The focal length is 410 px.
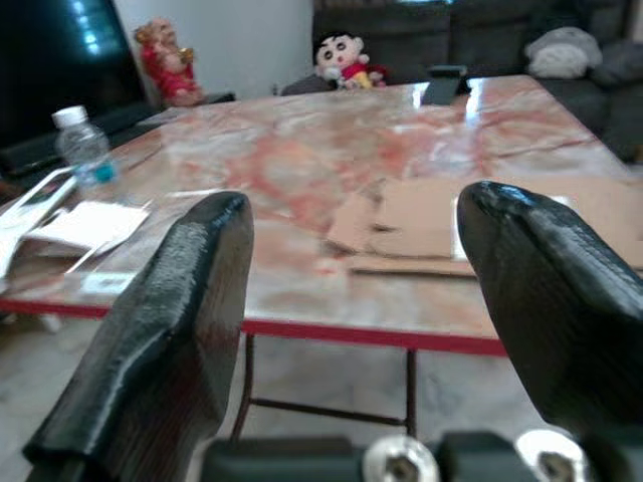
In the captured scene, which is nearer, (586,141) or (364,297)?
(364,297)

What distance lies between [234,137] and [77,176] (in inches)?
13.84

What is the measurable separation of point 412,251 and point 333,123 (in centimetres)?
51.3

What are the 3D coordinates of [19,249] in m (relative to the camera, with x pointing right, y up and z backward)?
(-0.330, -0.017, -0.457)

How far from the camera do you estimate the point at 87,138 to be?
0.529m

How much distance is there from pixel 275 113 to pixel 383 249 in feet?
2.195

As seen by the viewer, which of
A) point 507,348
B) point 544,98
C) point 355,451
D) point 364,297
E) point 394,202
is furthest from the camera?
point 544,98

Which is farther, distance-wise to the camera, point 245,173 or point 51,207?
point 245,173

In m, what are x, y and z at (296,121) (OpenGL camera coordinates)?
(-0.041, 0.242, -0.869)

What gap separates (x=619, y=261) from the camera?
0.202 feet

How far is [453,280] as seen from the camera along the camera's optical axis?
13.01 inches

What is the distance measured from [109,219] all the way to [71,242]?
0.210 ft

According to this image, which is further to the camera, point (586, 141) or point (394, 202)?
point (586, 141)

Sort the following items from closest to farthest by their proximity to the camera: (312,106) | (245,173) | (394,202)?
(394,202)
(245,173)
(312,106)

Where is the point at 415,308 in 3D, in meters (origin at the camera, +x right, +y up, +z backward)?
(0.075, -0.056, -0.308)

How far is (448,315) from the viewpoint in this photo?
297 mm

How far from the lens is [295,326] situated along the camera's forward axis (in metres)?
0.313

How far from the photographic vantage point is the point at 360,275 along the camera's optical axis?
1.160 ft

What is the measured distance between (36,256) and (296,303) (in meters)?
0.327

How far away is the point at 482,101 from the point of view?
80.7cm

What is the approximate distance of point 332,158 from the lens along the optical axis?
24.71 inches

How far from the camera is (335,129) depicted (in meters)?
0.773

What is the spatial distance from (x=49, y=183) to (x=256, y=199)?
1.077 feet
